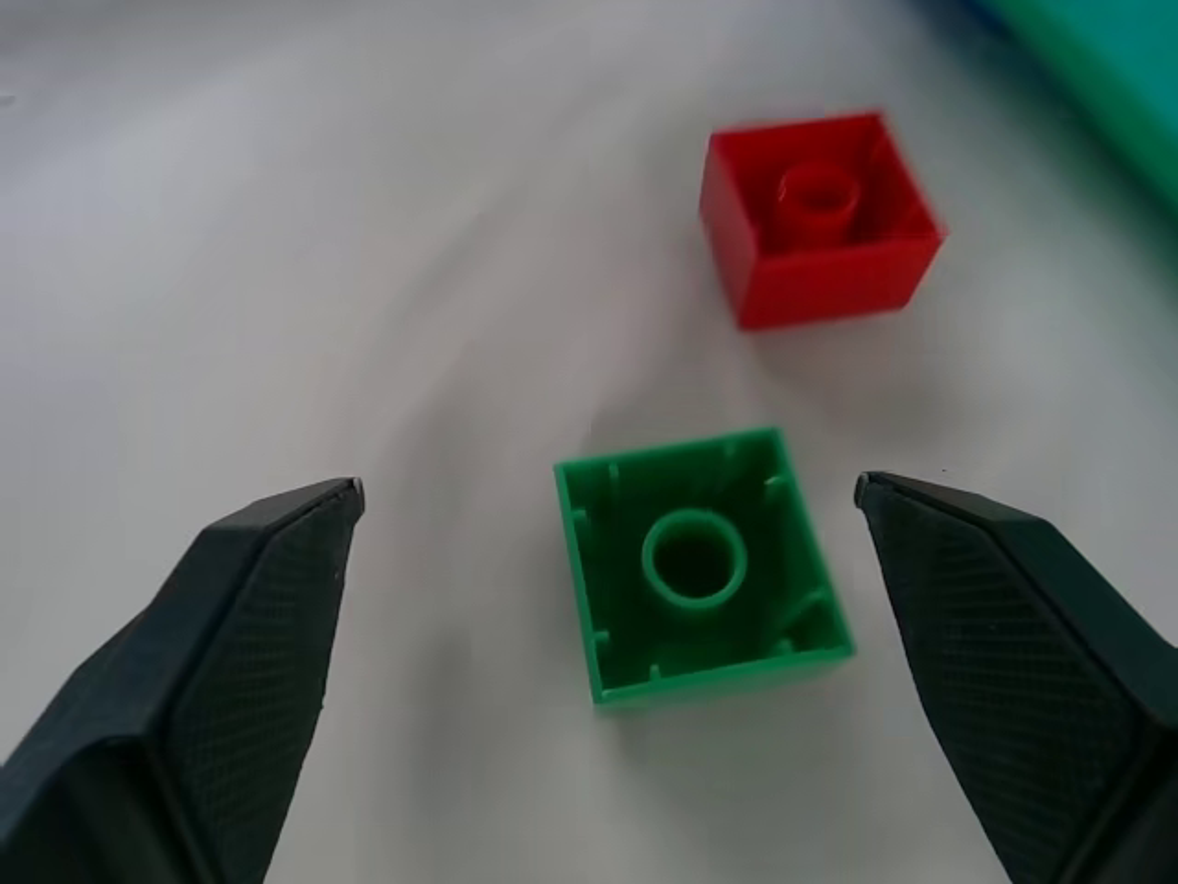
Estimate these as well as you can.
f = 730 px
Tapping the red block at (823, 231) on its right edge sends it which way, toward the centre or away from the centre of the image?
toward the centre
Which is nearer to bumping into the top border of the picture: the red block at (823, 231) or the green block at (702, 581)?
the red block
